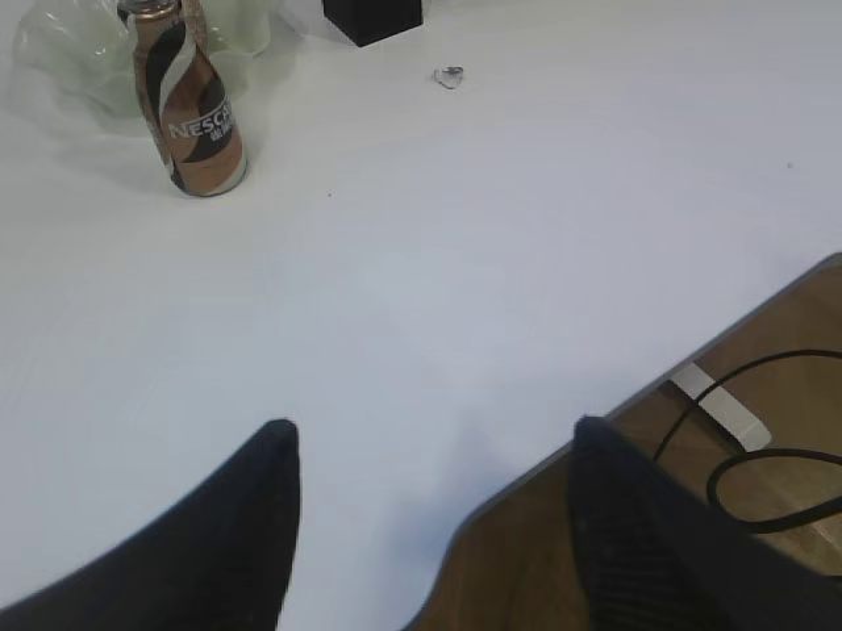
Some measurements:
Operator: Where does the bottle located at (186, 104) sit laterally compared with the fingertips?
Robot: Around 0.158 m to the left.
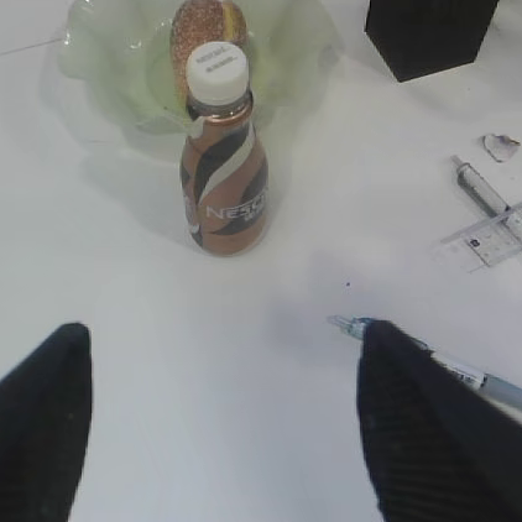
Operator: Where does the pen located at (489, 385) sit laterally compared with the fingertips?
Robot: Around 0.162 m to the right.
